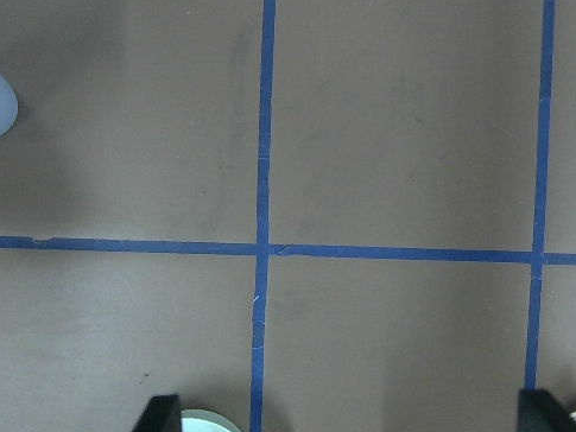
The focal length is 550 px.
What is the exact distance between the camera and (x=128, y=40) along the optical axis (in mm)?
453

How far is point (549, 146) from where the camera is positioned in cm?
46.3

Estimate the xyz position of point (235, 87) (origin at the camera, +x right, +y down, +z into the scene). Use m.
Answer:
(-0.043, -0.107, 0.456)

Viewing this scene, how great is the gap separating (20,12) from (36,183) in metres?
0.139

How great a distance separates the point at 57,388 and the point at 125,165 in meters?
0.195

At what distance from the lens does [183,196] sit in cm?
46.1

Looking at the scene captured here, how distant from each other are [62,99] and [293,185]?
0.202 m

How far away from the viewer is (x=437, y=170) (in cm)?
46.3

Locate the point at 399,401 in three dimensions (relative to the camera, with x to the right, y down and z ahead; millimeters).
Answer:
(96, 160, 475)

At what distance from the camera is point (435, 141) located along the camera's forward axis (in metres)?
0.461

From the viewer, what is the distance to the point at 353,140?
1.510 ft

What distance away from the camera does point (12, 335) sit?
466mm

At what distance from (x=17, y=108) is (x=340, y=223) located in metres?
0.280

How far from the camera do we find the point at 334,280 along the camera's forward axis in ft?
1.533

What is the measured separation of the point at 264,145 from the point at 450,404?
0.274 meters

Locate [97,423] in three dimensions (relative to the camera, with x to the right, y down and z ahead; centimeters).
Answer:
(-15.9, 17.4, 47.2)

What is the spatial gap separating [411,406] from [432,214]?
167mm

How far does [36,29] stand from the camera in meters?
0.451
